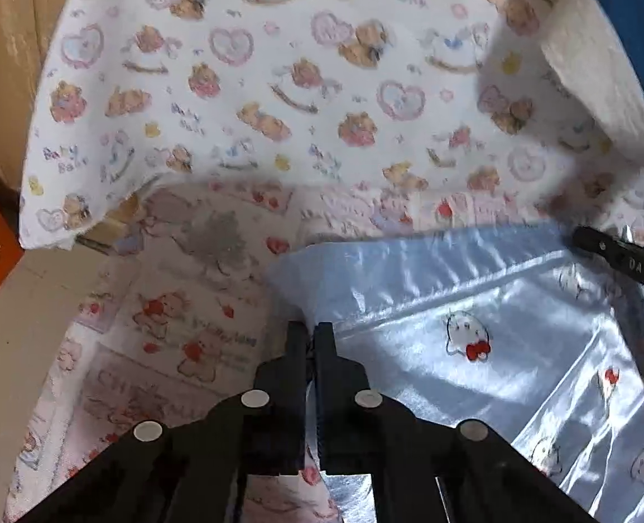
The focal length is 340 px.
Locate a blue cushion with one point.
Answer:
(641, 10)

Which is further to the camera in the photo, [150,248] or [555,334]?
[555,334]

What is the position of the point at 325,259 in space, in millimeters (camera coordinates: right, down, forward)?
(1, -1, 160)

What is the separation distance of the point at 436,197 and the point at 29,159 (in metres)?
0.32

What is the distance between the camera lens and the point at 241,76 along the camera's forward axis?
22.4cm

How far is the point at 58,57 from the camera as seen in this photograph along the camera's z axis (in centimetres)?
15.5

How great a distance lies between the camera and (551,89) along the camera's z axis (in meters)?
0.19

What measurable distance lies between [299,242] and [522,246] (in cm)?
15.3

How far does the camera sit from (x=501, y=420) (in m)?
0.14

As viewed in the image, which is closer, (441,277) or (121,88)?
(441,277)

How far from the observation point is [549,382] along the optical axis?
0.519 feet

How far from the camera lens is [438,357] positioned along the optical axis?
14.9cm

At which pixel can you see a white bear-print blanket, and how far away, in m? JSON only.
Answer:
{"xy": [278, 55], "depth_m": 0.208}

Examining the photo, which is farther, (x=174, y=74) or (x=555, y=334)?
(x=174, y=74)

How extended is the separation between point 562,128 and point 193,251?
0.913 ft

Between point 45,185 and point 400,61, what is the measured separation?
0.29 metres

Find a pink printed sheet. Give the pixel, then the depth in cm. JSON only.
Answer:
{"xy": [172, 317], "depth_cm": 12.5}

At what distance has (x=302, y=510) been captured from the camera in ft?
0.34

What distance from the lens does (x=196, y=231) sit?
0.486 ft

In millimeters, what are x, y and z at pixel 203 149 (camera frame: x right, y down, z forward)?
(-109, -104, 292)
